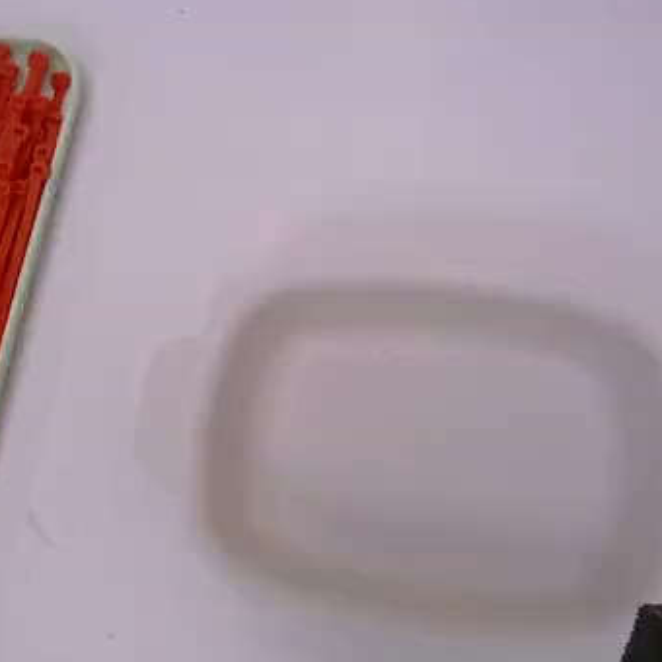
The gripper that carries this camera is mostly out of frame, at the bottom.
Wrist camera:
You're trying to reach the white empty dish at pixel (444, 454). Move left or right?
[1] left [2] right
2

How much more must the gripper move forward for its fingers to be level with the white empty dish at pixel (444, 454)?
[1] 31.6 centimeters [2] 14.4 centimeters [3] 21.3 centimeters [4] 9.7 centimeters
3

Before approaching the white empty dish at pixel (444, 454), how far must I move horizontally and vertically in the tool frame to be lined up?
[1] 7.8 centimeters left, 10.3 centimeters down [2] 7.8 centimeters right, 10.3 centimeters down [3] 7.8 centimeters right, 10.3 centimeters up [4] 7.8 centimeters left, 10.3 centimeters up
2

